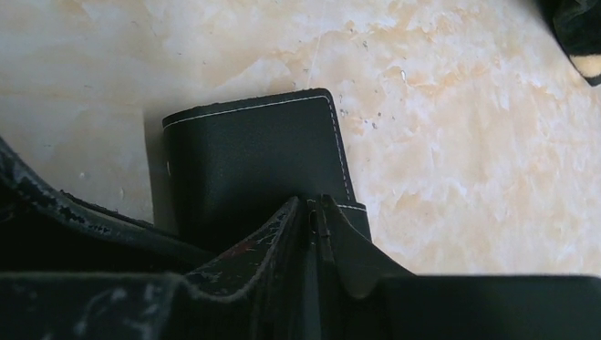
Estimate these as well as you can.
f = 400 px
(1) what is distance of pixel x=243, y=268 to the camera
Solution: 8.5 cm.
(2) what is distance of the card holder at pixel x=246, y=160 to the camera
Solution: 14.2 cm.
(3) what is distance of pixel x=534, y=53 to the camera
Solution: 30.9 cm.
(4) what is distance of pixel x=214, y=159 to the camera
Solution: 13.6 cm.
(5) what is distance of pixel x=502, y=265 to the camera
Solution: 25.2 cm.
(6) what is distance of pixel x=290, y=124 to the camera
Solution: 15.2 cm.
